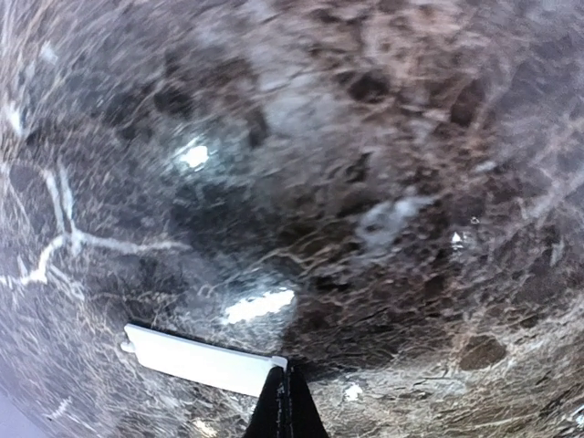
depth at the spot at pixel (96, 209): 8.2 cm
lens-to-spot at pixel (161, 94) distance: 6.3 cm
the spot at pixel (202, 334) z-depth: 9.5 cm
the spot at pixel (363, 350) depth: 8.3 cm
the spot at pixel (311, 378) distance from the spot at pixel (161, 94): 9.3 cm
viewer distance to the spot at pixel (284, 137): 6.2 cm
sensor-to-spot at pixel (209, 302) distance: 8.7 cm
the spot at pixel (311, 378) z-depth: 9.3 cm
